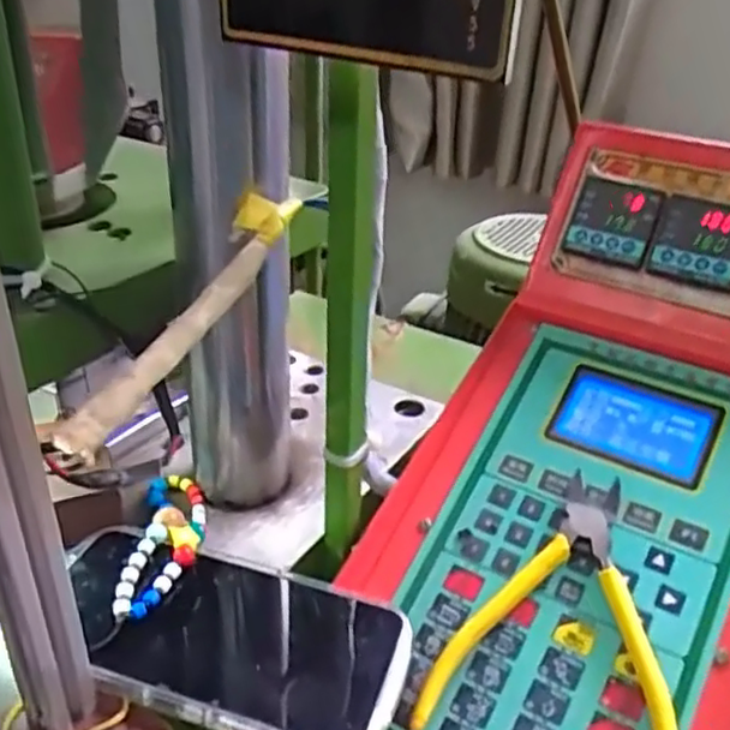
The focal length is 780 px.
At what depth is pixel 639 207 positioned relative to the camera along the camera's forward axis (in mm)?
456

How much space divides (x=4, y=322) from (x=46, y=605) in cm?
12.2

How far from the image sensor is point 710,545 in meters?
0.38

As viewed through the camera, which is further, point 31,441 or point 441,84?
point 441,84

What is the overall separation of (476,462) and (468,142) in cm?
133.5

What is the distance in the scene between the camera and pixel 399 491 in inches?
16.17

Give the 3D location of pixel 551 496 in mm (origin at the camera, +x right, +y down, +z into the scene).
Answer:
(100, 70, 414)

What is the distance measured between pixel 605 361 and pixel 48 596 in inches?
12.69

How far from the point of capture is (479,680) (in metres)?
0.37

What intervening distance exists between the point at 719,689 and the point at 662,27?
157.3 centimetres

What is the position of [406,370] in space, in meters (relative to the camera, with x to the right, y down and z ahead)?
(0.037, 0.005, 0.700)

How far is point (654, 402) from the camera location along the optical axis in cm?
43.7

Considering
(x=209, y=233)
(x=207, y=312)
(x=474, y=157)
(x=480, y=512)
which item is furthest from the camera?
(x=474, y=157)

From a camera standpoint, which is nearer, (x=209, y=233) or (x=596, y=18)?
(x=209, y=233)

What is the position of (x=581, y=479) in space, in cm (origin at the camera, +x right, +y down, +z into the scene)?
(11.5, 6.1, 41.1)

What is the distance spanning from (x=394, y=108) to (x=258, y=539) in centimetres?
123.9

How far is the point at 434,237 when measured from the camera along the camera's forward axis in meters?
1.77

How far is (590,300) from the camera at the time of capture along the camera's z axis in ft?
1.55

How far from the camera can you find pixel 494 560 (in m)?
0.40

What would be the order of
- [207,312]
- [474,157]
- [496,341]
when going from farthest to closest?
1. [474,157]
2. [496,341]
3. [207,312]

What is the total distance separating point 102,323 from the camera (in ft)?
1.16

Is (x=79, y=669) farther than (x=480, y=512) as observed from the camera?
No

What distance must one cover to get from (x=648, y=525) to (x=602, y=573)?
1.60 inches
